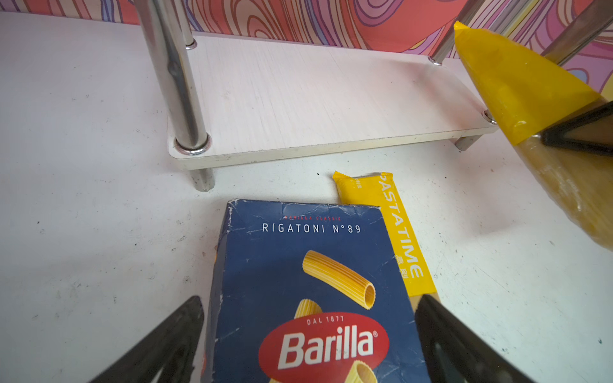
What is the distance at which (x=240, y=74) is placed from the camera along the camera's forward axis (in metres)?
0.27

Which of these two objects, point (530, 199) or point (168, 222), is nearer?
point (168, 222)

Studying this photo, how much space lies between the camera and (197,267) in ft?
0.67

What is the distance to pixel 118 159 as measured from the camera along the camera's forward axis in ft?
0.79

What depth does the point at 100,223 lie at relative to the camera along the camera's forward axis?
205 mm

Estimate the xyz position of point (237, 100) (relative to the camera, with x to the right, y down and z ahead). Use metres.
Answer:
(-0.080, -0.093, 0.243)

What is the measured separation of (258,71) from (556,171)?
13.90 inches

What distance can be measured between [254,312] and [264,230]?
53mm

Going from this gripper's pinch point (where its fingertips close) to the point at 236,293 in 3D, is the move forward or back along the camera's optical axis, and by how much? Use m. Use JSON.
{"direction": "forward", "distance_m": 0.046}

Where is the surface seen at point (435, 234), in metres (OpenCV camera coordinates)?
(0.174, 0.060, 0.294)

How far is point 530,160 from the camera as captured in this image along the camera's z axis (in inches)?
9.39

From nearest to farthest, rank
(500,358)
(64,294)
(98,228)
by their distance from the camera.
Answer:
(500,358)
(64,294)
(98,228)

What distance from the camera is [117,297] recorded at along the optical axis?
180 millimetres

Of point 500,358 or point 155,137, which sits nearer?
point 500,358

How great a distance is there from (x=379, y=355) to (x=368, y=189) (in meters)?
0.17

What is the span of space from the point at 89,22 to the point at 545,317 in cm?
77.7

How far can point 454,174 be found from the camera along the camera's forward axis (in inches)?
14.62

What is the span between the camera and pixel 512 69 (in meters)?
0.25

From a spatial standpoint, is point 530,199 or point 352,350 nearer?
point 352,350

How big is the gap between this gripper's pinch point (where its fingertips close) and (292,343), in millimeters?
58

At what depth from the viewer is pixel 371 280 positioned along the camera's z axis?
17.1cm

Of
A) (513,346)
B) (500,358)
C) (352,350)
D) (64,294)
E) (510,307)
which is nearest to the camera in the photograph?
(500,358)

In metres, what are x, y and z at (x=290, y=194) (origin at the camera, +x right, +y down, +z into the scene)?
(-0.022, 0.009, 0.272)

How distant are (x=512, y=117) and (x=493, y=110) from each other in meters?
0.02

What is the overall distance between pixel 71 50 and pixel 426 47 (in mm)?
804

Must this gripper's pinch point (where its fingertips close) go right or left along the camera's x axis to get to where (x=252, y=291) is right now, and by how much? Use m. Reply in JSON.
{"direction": "left", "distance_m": 0.037}

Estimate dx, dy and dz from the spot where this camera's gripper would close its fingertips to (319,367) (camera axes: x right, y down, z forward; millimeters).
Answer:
(8, 52, 37)
